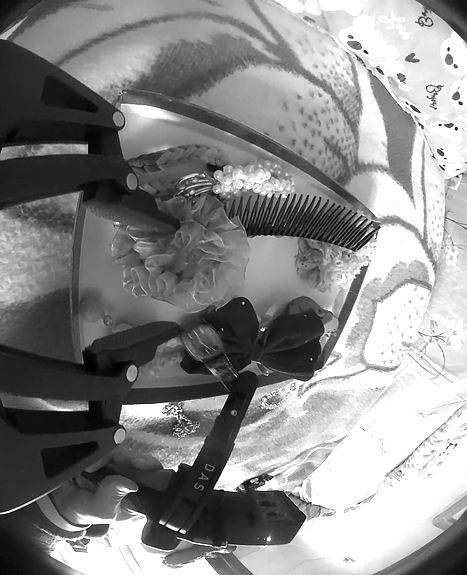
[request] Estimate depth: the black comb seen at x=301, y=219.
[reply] 0.159 m.
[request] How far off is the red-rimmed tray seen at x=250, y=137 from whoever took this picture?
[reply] 0.123 m.
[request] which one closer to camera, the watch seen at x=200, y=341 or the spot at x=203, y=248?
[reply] The spot at x=203, y=248.
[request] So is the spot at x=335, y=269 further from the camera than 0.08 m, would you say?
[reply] Yes.
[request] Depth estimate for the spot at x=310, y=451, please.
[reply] 0.459 m.
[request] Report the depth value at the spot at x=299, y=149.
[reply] 0.165 m.
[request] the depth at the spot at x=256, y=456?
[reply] 0.337 m.
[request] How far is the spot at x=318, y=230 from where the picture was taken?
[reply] 0.168 m.
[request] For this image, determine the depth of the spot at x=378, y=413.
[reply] 0.409 m.
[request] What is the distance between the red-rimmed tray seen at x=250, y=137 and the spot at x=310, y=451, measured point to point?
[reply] 0.715 m.
